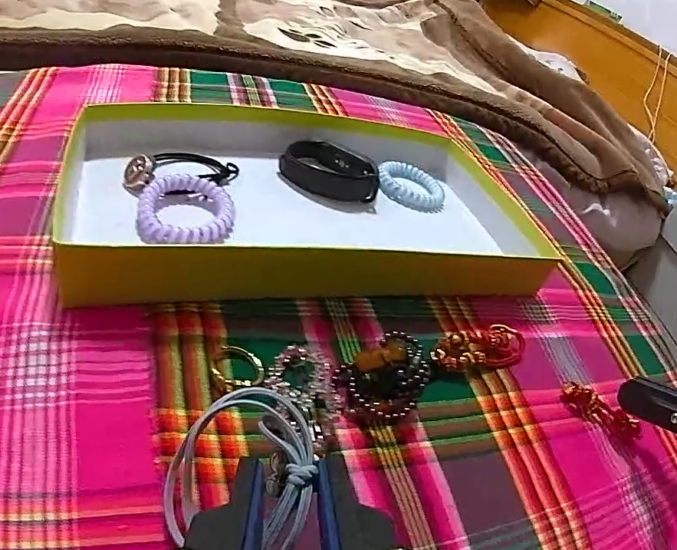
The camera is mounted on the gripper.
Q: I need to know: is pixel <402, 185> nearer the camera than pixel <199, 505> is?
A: No
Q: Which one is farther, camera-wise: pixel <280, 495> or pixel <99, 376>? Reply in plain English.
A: Comparing how far pixel <280, 495> and pixel <99, 376> are from the camera, the farther is pixel <99, 376>.
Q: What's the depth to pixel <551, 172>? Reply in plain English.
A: The camera sees pixel <551, 172> at a depth of 73.7 cm.
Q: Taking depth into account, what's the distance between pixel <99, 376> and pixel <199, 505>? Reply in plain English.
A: The estimated distance from pixel <199, 505> to pixel <99, 376> is 6.3 cm.
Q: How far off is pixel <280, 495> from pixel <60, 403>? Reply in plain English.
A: Pixel <60, 403> and pixel <280, 495> sit about 9.0 cm from each other.
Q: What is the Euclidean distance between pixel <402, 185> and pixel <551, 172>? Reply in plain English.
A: The real-world distance between pixel <402, 185> and pixel <551, 172> is approximately 53.8 cm.
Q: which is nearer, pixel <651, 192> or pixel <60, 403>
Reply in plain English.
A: Looking at pixel <651, 192> and pixel <60, 403>, the camera sits closer to pixel <60, 403>.
